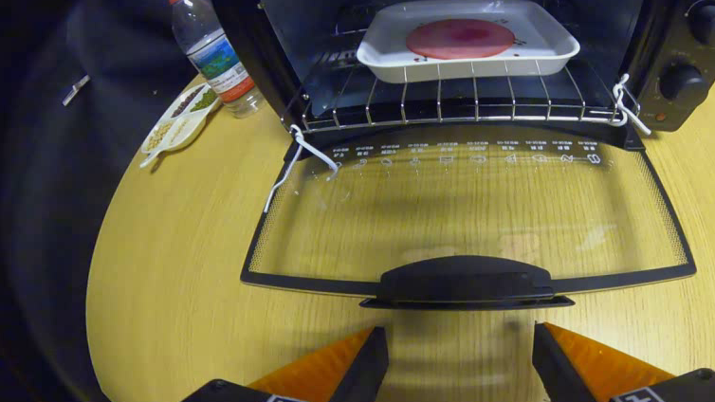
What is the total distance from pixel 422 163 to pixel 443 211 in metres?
0.052

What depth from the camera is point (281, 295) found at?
206 mm

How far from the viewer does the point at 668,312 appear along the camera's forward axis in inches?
4.04

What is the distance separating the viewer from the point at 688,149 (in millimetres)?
157

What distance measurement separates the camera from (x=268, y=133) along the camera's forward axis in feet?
1.076

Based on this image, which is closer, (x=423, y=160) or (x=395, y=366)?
(x=395, y=366)

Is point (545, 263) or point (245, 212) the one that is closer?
point (545, 263)

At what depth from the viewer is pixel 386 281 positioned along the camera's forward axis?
0.593 ft

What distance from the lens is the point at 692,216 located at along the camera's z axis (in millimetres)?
127

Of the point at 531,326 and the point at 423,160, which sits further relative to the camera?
the point at 423,160

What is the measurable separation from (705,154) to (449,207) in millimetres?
280

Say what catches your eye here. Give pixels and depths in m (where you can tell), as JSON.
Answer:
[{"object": "wire rack", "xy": [452, 104]}, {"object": "black handle", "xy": [467, 283]}, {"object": "white tray", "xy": [552, 48]}, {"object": "plastic water bottle", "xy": [213, 50]}, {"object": "black toaster oven", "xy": [679, 58], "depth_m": 0.093}]

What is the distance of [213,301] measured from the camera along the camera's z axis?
220mm

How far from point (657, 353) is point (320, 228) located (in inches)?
10.06

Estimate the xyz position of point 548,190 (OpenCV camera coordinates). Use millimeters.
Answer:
(133, -9, 185)

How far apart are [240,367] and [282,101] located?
8.78 inches

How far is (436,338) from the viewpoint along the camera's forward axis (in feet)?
0.514

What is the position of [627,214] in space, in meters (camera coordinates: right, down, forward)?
(0.186, 0.012, 0.153)
